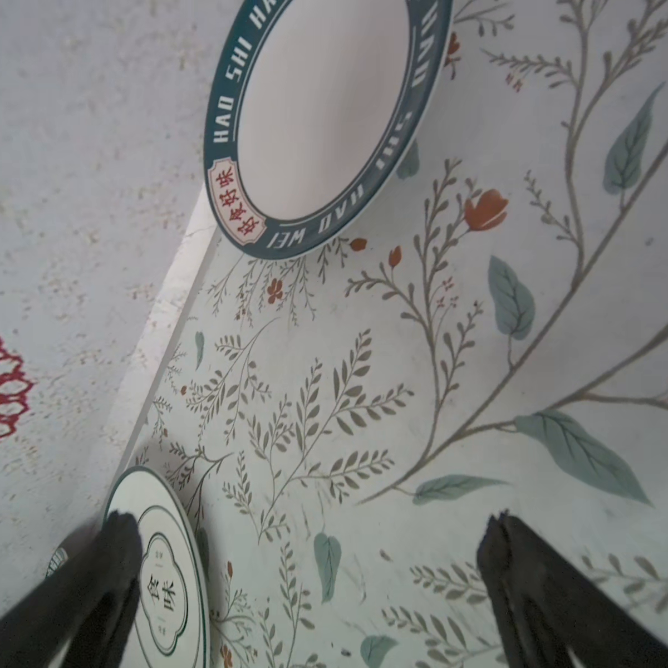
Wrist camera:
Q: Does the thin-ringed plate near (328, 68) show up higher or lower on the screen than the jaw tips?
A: The thin-ringed plate near (328, 68) is higher in the picture.
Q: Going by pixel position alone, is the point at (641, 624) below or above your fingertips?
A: In the frame, the point at (641, 624) is below the fingertips.
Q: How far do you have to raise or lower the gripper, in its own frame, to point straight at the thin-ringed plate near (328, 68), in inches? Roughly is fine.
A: The gripper should go 4 inches up.
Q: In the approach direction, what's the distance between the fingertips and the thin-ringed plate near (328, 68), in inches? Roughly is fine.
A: Still 7 inches.
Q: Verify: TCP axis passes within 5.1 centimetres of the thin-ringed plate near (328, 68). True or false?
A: false
